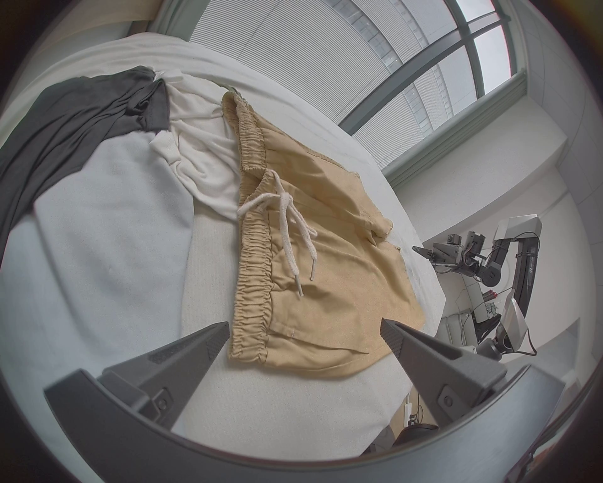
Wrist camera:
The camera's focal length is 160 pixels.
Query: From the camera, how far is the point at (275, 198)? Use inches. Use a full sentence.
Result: The point at (275, 198) sits 6.4 inches from the camera.
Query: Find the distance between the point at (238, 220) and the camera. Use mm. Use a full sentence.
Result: From the lens, the point at (238, 220) is about 165 millimetres away.
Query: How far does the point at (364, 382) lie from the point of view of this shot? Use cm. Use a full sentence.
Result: The point at (364, 382) sits 16.1 centimetres from the camera.
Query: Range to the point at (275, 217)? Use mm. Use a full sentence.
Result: From the lens, the point at (275, 217) is about 179 millimetres away.
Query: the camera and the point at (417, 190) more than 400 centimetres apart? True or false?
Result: False.
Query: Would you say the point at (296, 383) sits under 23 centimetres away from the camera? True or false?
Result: True.
